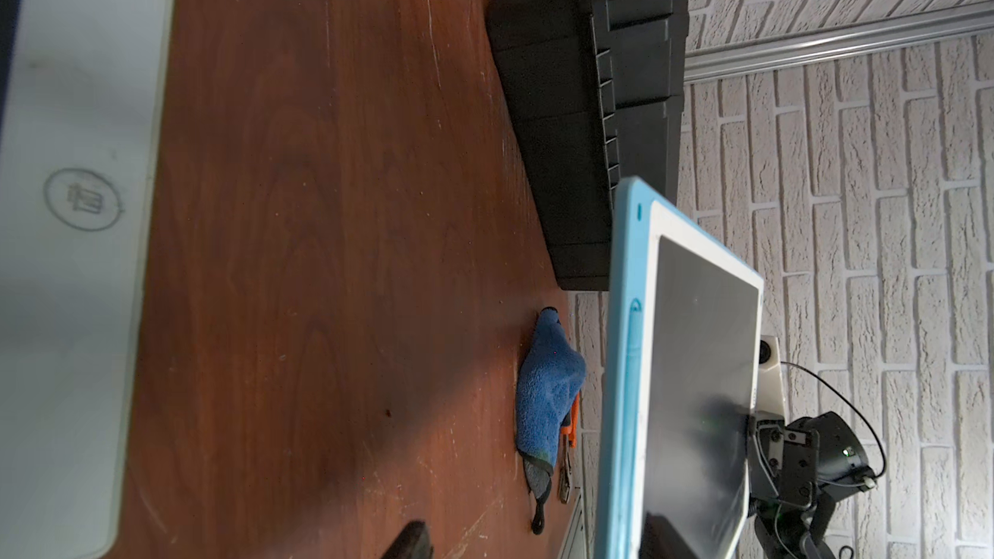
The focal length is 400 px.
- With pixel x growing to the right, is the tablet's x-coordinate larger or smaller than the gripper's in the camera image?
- Larger.
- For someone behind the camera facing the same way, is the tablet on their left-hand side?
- No.
